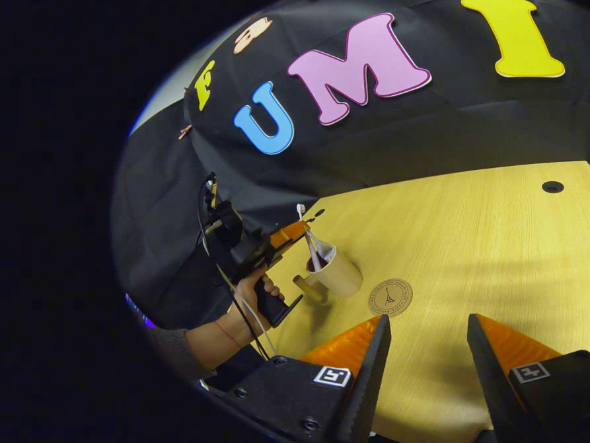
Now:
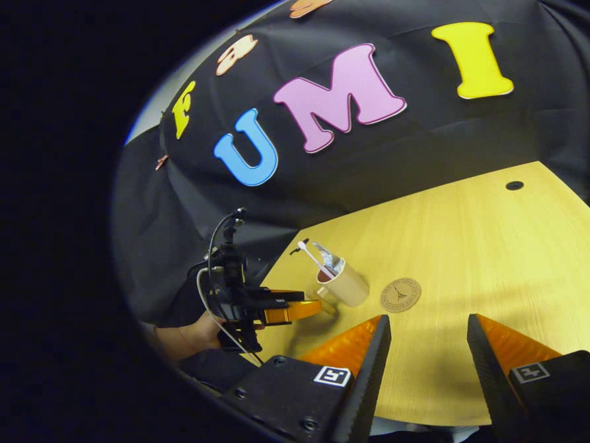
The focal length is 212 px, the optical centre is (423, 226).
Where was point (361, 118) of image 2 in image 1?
[378, 90]
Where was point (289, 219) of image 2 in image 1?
[308, 187]
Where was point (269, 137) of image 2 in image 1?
[284, 108]
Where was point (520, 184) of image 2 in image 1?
[559, 186]
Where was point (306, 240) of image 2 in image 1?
[321, 211]
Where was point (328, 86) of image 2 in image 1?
[342, 57]
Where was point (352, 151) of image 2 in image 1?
[370, 125]
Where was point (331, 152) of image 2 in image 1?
[347, 125]
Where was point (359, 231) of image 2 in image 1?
[371, 211]
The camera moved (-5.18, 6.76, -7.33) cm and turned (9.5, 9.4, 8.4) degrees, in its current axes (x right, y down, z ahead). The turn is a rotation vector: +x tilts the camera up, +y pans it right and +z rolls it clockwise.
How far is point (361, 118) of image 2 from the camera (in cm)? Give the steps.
Same point in image 1: (378, 90)
Lens distortion: too large to triangulate
Depth ≈ 54.0 cm
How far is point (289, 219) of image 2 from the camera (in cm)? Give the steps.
Same point in image 1: (308, 187)
Lens distortion: too large to triangulate
Depth ≈ 84.8 cm
